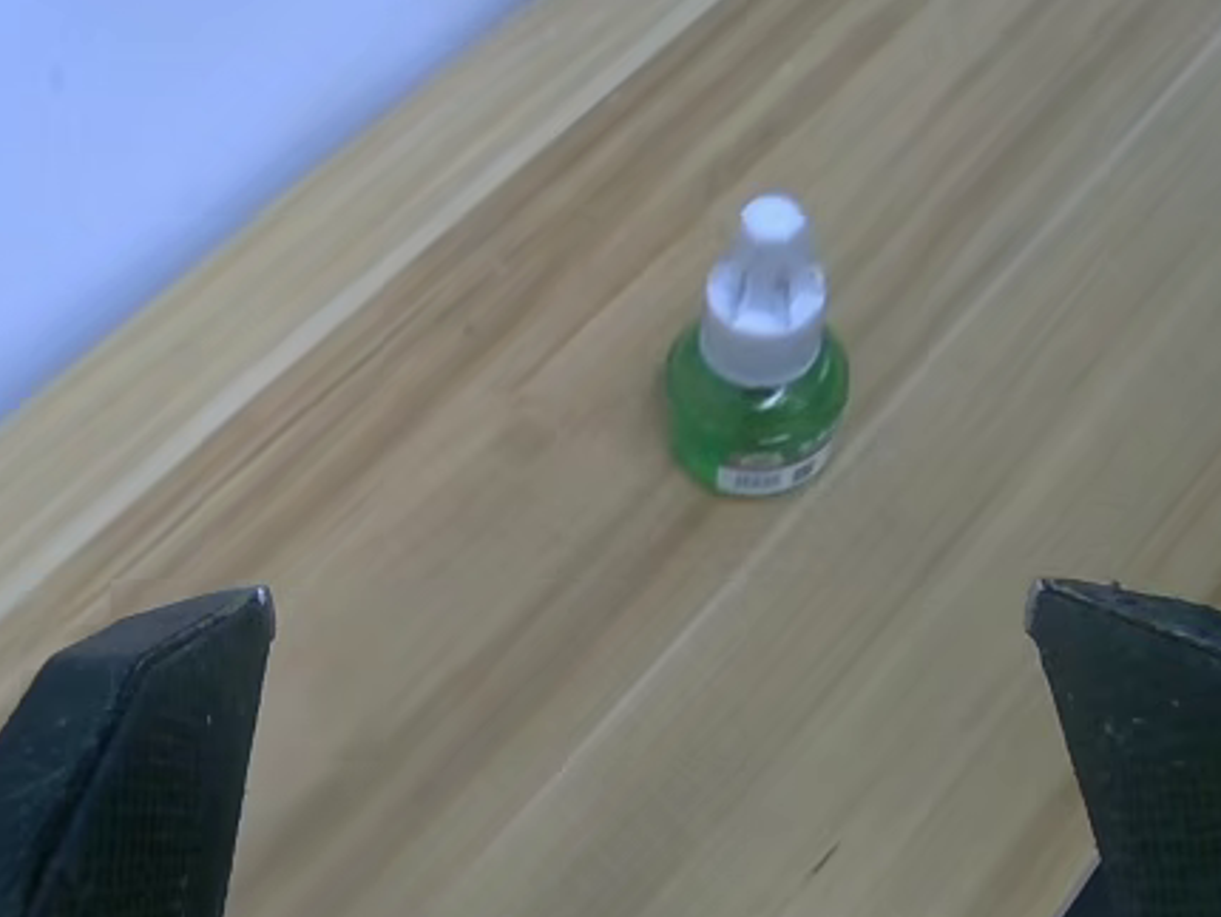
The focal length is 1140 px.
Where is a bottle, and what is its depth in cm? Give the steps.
Position in the image: (756, 376)
Edges: (674, 346), (841, 346)
Size in pixels = 841 − 674 = 167 px
Real size ≈ 3.8 cm
Distance = focal length × real size ÷ size in pixels = 1140 × 3.8 ÷ 167 = 25.9 cm
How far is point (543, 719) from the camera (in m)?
0.26
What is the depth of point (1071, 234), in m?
0.31
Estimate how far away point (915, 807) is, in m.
0.24
